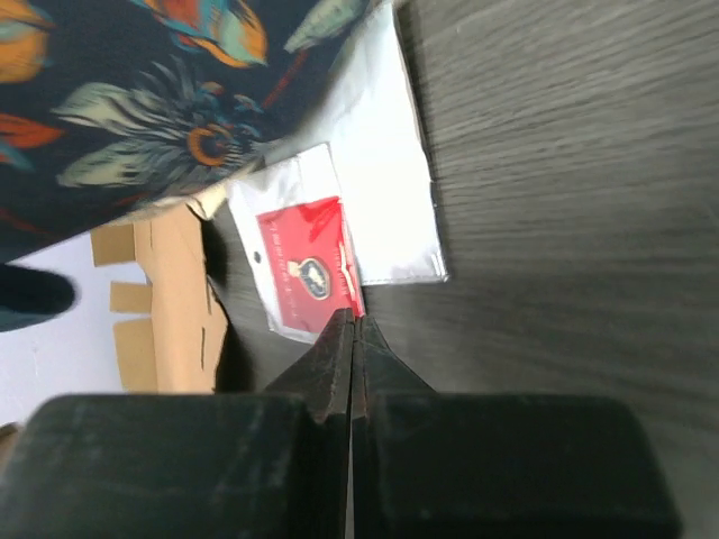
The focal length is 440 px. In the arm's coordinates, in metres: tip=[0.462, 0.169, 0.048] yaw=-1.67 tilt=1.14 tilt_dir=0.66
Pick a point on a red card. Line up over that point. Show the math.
Red card: at (306, 236)
Spot straight below the gripper: (414, 311)
Offset right in the image ≈ -0.066 m
Offset up in the image ≈ 0.024 m
Image right, in the arm's axes = (cos(yaw), sin(yaw)) = (cos(-1.67), sin(-1.67)) = (-0.099, -0.995)
Image up, in the arm's axes = (-sin(yaw), cos(yaw)) = (0.995, -0.099)
Move = offset right × image right + offset up × image up = -0.066 × (-0.099, -0.995) + 0.024 × (0.995, -0.099) = (0.030, 0.063) m
Goal = tip + move = (0.462, 0.169) + (0.030, 0.063) = (0.492, 0.232) m
Distance to move = √(0.030² + 0.063²) = 0.070 m
Already lined up (within 0.02 m)? 0.070 ≥ 0.02, so no
